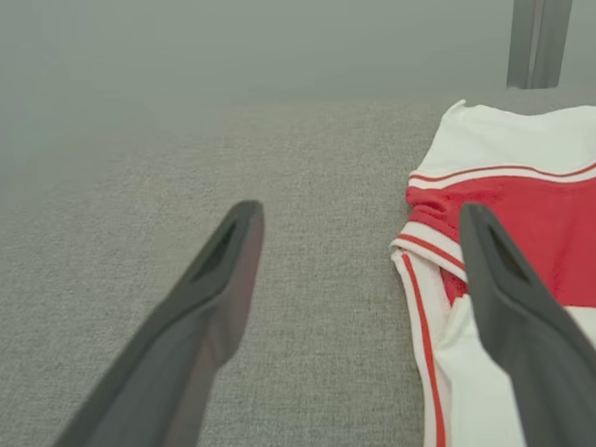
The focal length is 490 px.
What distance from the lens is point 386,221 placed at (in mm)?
286

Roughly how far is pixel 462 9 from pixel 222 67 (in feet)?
1.221

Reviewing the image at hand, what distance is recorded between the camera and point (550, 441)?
0.211ft

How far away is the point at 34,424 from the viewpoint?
0.224m

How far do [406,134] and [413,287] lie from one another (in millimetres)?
172

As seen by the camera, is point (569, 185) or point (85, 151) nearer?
point (569, 185)

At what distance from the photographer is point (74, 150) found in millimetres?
461

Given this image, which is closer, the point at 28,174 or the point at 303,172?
the point at 303,172

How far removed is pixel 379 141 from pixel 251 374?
20.8 centimetres

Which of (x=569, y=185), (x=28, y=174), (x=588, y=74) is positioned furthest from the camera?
(x=588, y=74)

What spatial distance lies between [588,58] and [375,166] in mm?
536

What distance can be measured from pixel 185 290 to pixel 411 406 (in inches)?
5.78

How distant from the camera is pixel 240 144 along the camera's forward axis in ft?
1.307

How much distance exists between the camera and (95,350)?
25.0 cm

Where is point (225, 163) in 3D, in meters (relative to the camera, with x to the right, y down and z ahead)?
(-0.054, -0.046, 0.375)

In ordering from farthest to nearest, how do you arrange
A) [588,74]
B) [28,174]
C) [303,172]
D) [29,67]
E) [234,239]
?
[29,67], [588,74], [28,174], [303,172], [234,239]

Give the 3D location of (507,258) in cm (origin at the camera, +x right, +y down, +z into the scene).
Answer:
(3.8, 0.6, 8.5)

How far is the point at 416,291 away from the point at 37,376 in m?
0.183

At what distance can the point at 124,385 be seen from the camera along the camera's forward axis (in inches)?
2.74

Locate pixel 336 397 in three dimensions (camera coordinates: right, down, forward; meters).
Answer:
(0.017, 0.073, 0.209)

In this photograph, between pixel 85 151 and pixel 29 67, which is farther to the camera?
pixel 29 67

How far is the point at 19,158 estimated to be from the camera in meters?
0.923

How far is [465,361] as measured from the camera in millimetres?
191
